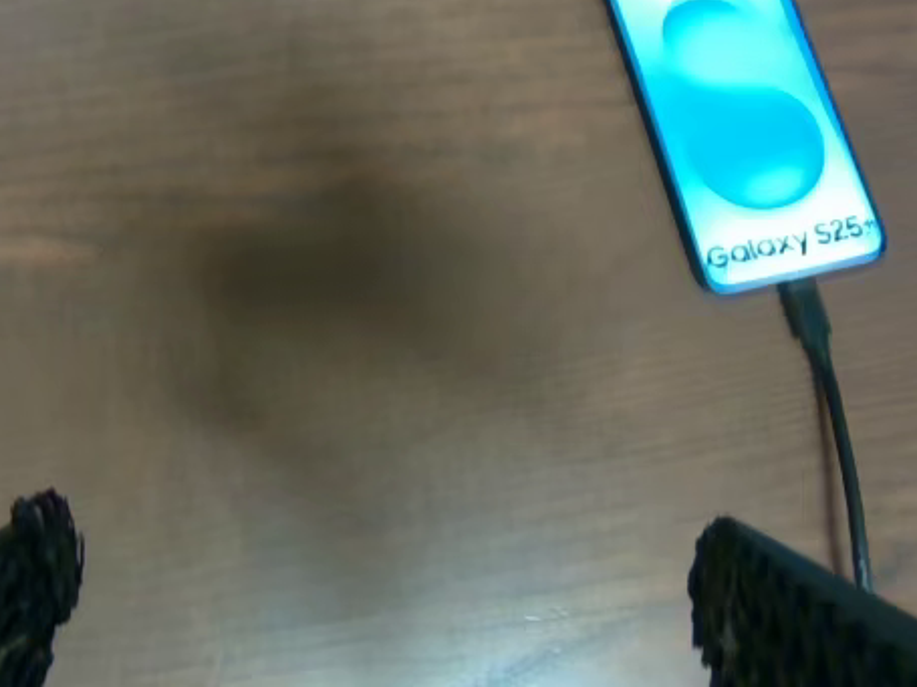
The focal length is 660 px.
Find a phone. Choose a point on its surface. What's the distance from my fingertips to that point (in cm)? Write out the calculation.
Where the fingertips would meet: at (379, 557), depth ≈ 9.5 cm
Phone: at (764, 180), depth ≈ 26.1 cm
Forward = object depth − fingertip depth = 26.1 − 9.5 = 16.6 cm
Right of the fingertips ≈ 15.3 cm
Down from the fingertips ≈ -9.2 cm
Distance = √(forward² + right² + down²) = √(16.6² + 15.3² + (-9.2)²) = 24.4 cm
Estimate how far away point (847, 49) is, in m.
0.282
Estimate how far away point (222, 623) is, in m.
0.235
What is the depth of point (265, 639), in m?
0.234
